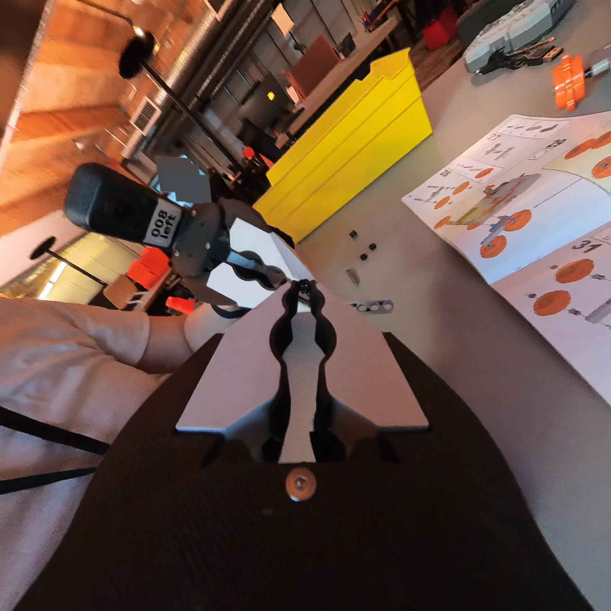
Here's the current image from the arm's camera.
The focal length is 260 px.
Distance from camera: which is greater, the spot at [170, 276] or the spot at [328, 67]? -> spot at [170, 276]
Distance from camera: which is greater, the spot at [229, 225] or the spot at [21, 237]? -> spot at [21, 237]
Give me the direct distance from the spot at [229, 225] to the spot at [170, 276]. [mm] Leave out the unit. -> 2795
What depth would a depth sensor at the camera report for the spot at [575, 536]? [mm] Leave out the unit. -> 92
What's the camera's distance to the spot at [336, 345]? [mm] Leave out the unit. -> 90
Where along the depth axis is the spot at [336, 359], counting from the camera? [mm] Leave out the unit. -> 84
